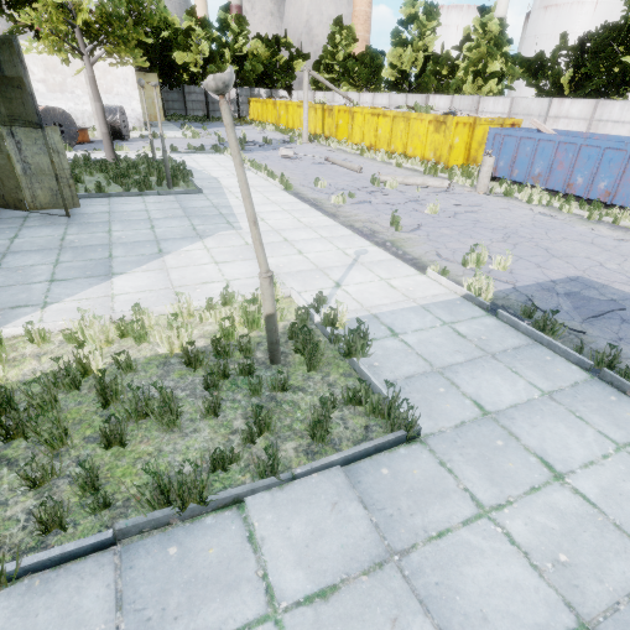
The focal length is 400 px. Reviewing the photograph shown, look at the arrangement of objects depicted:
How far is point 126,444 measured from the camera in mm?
4010

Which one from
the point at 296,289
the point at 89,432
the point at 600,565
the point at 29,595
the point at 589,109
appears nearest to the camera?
the point at 29,595

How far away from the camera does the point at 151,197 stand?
45.6ft

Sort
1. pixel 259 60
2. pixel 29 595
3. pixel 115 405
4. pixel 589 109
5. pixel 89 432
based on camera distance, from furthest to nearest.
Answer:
1. pixel 259 60
2. pixel 589 109
3. pixel 115 405
4. pixel 89 432
5. pixel 29 595

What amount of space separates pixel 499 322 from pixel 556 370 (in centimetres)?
143

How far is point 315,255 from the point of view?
9347 mm

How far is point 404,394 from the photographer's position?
16.1 ft

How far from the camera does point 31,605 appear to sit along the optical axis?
2.76 metres

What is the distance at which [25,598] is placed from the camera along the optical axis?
2.80 meters

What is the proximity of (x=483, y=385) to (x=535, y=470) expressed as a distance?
1.41 metres

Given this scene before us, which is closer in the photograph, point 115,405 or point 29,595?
point 29,595

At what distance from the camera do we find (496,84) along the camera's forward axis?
29838mm

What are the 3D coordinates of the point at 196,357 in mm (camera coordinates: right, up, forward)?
(-1537, -563, 5208)

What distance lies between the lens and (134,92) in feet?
106

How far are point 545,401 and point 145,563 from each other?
468 centimetres

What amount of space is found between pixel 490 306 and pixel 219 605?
637cm

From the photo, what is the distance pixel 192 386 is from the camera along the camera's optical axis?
4965 millimetres

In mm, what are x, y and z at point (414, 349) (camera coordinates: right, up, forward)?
(1490, -531, 5840)

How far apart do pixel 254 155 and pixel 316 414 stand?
2312 centimetres

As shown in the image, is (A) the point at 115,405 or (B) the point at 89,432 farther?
(A) the point at 115,405

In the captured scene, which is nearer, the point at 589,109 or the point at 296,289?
the point at 296,289

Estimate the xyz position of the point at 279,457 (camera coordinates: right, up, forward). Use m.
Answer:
(-0.36, -1.46, 3.98)

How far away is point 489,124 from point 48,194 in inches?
831
